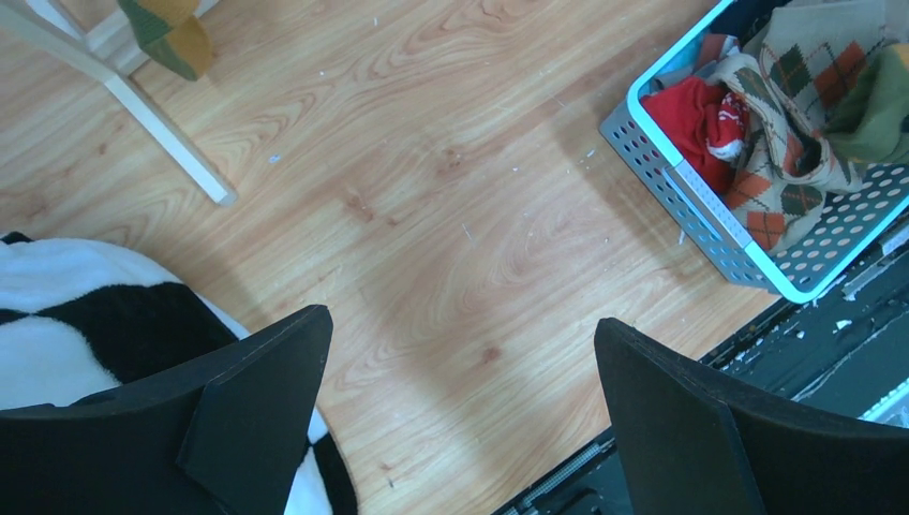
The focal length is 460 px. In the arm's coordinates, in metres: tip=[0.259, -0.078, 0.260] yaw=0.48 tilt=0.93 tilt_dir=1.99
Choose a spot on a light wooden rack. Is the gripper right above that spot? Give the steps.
Light wooden rack: at (162, 129)
Where the gripper would land: (439, 299)
Gap right in the picture ≈ -0.220 m
Gap up in the picture ≈ 0.129 m
Picture right, in the arm's axes = (cos(yaw), sin(yaw)) = (cos(0.48), sin(0.48)) = (0.887, 0.462)
Picture up, in the arm's axes = (-sin(yaw), cos(yaw)) = (-0.462, 0.887)
Move = gap right × picture right + gap up × picture up = -0.220 × (0.887, 0.462) + 0.129 × (-0.462, 0.887) = (-0.255, 0.013) m
Target = tip + move = (0.259, -0.078) + (-0.255, 0.013) = (0.004, -0.065) m
Distance to move = √((-0.255)² + 0.013²) = 0.255 m
Lined up (within 0.02 m)? 0.255 ≥ 0.02, so no
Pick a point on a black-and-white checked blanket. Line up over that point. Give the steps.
Black-and-white checked blanket: at (65, 279)
Where the gripper would land: (439, 299)
Gap right in the picture ≈ -0.211 m
Gap up in the picture ≈ 0.011 m
Picture right, in the arm's axes = (cos(yaw), sin(yaw)) = (cos(0.48), sin(0.48)) = (0.887, 0.462)
Picture up, in the arm's axes = (-sin(yaw), cos(yaw)) = (-0.462, 0.887)
Move = gap right × picture right + gap up × picture up = -0.211 × (0.887, 0.462) + 0.011 × (-0.462, 0.887) = (-0.192, -0.088) m
Target = tip + move = (0.259, -0.078) + (-0.192, -0.088) = (0.067, -0.166) m
Distance to move = √((-0.192)² + (-0.088)²) = 0.211 m
Lined up before the move (within 0.02 m)? 0.211 ≥ 0.02, so no
